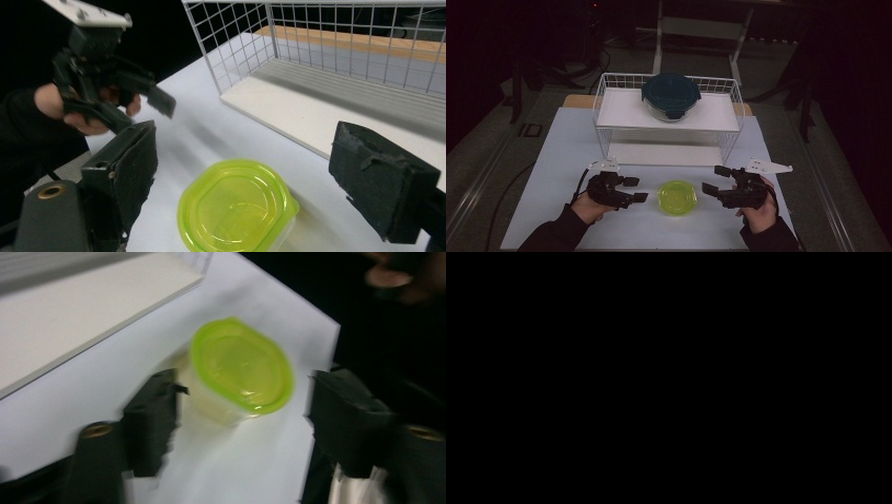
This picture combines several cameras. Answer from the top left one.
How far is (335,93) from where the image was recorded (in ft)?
1.172

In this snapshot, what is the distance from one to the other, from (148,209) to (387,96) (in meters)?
0.356

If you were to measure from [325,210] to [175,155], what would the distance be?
0.757 ft

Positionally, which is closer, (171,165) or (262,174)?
(262,174)

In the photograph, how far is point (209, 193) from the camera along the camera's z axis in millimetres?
237

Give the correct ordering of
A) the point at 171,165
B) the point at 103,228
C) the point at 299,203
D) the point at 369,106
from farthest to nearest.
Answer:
the point at 171,165, the point at 369,106, the point at 299,203, the point at 103,228

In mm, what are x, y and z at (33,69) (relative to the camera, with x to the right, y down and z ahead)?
(-729, -217, 898)

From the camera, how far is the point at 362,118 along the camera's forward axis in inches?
12.03

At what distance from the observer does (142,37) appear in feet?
3.308

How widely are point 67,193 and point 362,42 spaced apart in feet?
1.787

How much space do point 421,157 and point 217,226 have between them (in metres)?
0.220

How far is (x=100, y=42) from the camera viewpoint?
0.806 feet

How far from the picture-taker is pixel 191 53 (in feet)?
3.737

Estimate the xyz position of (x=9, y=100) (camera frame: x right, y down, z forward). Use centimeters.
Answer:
(-27.5, -3.3, 30.0)

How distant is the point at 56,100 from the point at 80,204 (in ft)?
0.967

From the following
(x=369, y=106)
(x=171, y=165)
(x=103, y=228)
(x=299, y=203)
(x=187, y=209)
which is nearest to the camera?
(x=103, y=228)

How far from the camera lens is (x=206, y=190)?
0.790 ft

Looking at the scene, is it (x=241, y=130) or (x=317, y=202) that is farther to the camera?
(x=241, y=130)

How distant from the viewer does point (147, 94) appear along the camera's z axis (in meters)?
0.292

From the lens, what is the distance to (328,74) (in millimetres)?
395

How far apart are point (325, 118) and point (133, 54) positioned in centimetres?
92.0

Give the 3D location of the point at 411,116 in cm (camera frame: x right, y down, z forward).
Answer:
(22.6, -1.1, 28.6)
